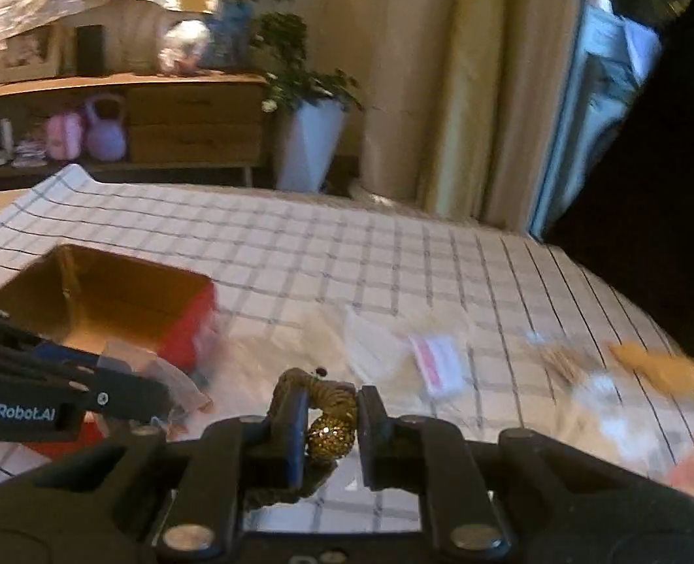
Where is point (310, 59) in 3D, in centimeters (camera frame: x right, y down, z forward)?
(-13.3, -82.2, 167.2)

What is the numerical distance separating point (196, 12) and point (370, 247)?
144.2 cm

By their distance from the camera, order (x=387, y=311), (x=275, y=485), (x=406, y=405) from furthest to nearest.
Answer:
(x=387, y=311), (x=406, y=405), (x=275, y=485)

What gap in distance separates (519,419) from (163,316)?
0.299 metres

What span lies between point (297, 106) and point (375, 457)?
5.254ft

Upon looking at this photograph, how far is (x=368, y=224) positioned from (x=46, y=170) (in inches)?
57.78

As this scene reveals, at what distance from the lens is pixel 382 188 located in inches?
68.36

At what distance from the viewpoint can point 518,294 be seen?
0.522m

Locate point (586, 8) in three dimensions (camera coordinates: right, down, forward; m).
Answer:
(0.761, -0.868, 1.237)

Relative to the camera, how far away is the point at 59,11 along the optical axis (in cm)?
135.4

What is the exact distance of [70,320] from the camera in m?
0.393

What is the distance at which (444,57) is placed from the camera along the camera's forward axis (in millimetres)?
1476

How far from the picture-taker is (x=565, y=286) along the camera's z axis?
55.2 centimetres

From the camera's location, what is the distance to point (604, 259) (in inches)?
24.51

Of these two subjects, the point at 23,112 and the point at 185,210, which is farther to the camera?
the point at 23,112

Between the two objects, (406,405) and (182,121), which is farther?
(182,121)

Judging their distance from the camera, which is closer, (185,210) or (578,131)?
(185,210)

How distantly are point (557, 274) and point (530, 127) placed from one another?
40.54 inches

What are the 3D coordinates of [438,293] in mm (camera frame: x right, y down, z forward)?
(96, 12, 506)

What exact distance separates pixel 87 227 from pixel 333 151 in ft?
4.251

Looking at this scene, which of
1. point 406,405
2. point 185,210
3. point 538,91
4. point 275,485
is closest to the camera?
point 275,485

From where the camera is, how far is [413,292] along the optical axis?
0.501 metres

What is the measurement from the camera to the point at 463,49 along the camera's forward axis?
1387 millimetres
